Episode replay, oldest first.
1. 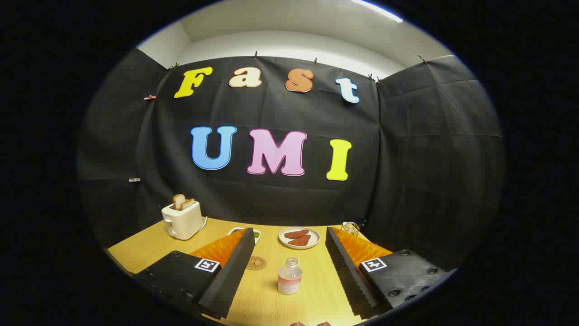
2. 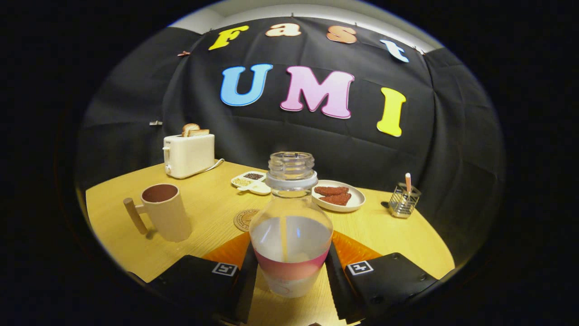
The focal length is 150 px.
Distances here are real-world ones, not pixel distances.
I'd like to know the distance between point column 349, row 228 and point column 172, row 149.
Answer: 0.609 m
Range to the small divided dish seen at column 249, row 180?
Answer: 0.502 m
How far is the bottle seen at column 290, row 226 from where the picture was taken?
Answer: 0.086 m
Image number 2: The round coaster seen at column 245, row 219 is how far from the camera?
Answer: 0.282 m
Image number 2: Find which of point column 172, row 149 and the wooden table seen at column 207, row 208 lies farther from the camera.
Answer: point column 172, row 149
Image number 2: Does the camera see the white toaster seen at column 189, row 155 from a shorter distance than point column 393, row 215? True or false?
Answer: false
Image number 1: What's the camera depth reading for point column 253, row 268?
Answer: 0.386 m
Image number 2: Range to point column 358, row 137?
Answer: 0.657 m
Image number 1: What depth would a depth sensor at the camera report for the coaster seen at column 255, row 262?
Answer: 0.420 m
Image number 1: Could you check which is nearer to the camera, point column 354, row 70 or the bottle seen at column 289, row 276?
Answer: the bottle seen at column 289, row 276
